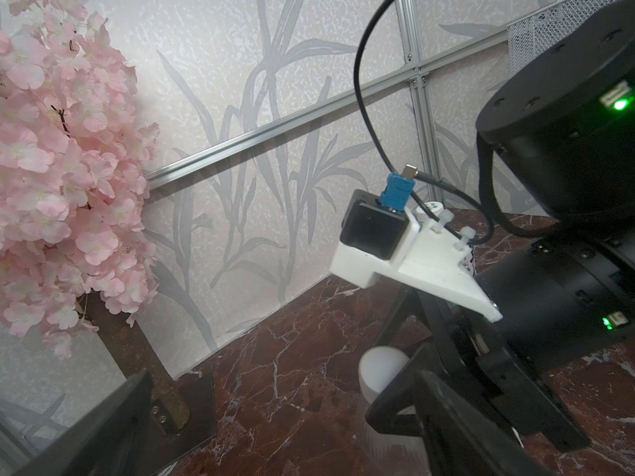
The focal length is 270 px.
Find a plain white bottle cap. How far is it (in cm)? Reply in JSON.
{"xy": [383, 361], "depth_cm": 21.0}
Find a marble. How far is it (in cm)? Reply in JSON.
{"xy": [285, 374], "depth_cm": 49.2}
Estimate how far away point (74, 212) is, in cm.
29.1
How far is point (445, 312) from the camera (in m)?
0.16
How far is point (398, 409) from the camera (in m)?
0.17
